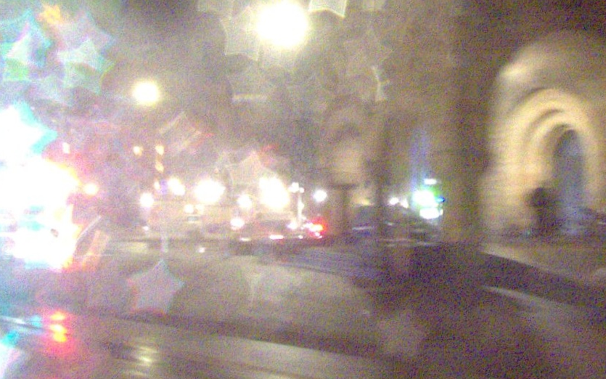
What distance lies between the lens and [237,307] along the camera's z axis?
1086cm

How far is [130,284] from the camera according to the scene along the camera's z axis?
14759 millimetres

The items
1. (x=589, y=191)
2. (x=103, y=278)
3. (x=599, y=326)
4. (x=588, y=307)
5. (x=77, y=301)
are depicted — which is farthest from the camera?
(x=589, y=191)

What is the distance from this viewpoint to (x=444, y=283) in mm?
12925

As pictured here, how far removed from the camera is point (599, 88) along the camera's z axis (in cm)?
1793

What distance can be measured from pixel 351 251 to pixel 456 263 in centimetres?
351

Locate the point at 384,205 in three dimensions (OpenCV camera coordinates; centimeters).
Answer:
(198, 39, 1757)

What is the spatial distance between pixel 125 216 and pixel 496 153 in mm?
60038

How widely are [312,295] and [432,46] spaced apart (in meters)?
6.26

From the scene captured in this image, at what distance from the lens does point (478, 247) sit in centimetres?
1390

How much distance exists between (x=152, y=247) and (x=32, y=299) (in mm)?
24237

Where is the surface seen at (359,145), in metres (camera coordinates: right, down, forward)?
(1.58, -1.17, 20.13)

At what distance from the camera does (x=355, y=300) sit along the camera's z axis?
37.3 feet

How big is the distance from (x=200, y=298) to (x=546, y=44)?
35.2 ft

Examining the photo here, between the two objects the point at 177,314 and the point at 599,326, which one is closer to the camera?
the point at 599,326

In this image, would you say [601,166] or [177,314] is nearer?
[177,314]

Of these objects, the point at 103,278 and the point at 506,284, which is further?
the point at 103,278

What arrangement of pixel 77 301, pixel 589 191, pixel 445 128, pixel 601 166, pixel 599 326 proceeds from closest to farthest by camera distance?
pixel 599 326, pixel 77 301, pixel 445 128, pixel 601 166, pixel 589 191

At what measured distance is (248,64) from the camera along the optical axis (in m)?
64.3

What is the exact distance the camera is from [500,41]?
14.9 metres

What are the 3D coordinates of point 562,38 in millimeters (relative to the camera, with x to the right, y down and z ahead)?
(5955, -3371, 16647)

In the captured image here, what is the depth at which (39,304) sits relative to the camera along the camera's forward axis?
12.9 m

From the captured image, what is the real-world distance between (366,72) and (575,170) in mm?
6771
